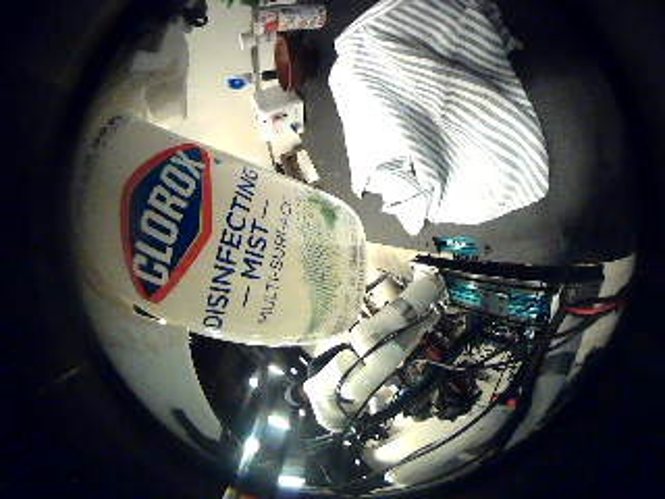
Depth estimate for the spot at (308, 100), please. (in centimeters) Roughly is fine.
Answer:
49 centimeters
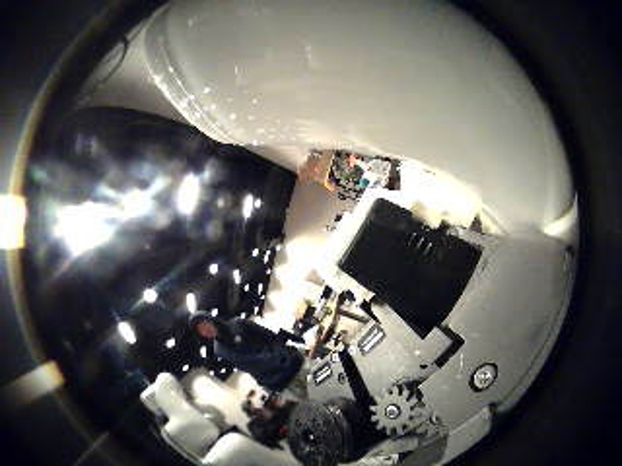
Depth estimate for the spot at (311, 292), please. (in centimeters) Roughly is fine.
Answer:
581 centimeters
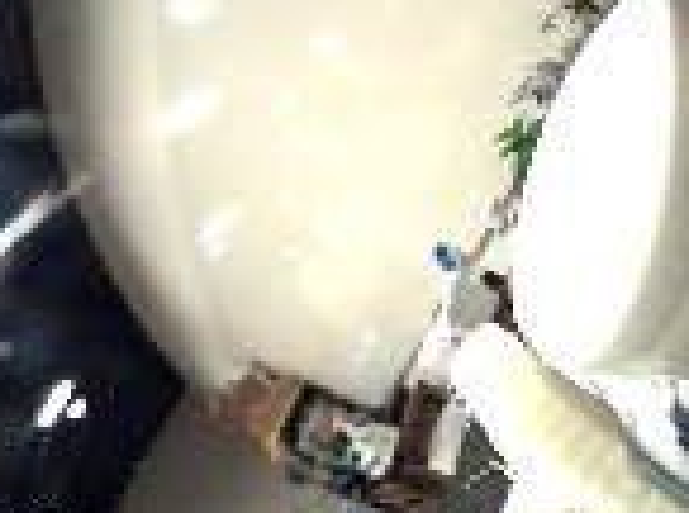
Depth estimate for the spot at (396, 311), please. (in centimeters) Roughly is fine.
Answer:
148 centimeters
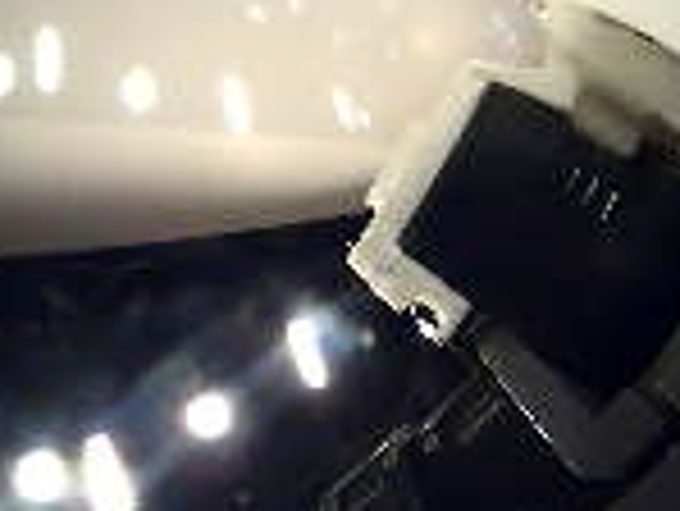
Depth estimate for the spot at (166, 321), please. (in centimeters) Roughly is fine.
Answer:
317 centimeters
